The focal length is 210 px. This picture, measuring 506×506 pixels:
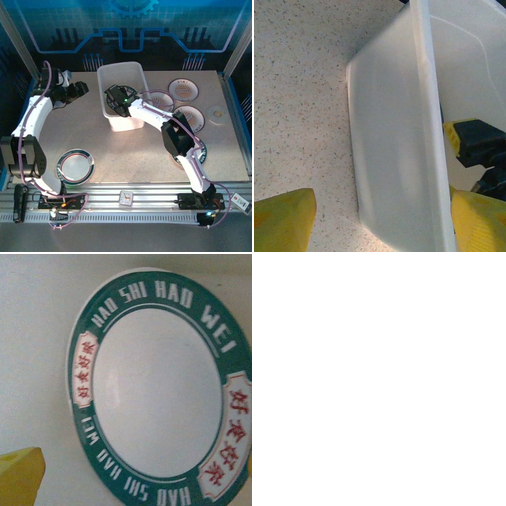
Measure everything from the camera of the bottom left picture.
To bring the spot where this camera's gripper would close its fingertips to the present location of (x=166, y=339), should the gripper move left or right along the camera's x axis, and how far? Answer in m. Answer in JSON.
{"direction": "right", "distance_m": 0.022}

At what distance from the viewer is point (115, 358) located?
19.9 centimetres

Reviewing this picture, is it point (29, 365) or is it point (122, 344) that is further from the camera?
point (29, 365)

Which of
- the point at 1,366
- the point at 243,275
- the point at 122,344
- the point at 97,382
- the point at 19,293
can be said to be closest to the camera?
the point at 243,275

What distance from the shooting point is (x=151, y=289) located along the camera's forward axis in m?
0.15

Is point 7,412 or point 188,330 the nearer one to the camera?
point 188,330

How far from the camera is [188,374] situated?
15.0 cm

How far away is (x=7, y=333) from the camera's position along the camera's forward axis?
0.30 m

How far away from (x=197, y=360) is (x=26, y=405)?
0.26m

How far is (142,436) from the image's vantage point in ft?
0.61

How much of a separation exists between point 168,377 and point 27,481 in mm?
115

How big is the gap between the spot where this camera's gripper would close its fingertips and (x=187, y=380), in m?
0.08

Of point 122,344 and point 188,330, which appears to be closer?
point 188,330

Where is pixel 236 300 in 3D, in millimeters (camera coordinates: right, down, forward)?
(75, -54, 134)

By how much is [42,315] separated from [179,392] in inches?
8.08

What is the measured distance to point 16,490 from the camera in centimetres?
7.9

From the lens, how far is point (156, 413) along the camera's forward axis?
0.575ft

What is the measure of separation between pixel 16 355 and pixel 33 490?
25.3 cm

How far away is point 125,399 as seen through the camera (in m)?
0.20

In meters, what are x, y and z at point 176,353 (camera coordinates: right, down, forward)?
(0.039, -0.021, 0.154)

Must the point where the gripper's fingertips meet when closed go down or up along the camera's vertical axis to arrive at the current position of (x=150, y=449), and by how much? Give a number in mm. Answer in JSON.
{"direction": "down", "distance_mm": 25}

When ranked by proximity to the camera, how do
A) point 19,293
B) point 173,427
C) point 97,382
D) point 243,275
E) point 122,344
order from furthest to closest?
point 19,293 > point 97,382 > point 122,344 > point 173,427 > point 243,275

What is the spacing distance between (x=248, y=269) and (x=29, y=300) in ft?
0.83

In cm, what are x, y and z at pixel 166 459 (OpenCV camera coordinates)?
(3.3, 6.5, 16.5)

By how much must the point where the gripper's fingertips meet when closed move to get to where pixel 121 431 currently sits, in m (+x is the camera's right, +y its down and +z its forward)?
(-0.013, 0.015, 0.108)

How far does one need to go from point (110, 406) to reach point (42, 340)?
0.447 ft

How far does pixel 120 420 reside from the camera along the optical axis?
0.20 metres
